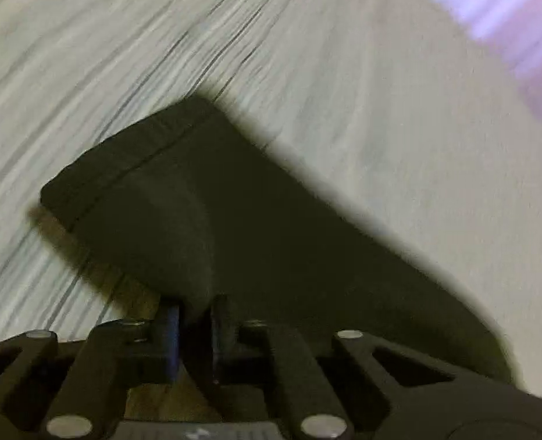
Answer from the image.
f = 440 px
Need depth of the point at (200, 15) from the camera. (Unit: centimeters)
24.4 centimeters
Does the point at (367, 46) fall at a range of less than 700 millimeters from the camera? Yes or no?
Yes
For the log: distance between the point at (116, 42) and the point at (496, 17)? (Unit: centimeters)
162.2 centimeters
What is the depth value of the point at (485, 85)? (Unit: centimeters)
63.9 centimeters
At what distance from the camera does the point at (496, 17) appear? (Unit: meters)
1.337 meters
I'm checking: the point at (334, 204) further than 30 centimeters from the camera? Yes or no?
No
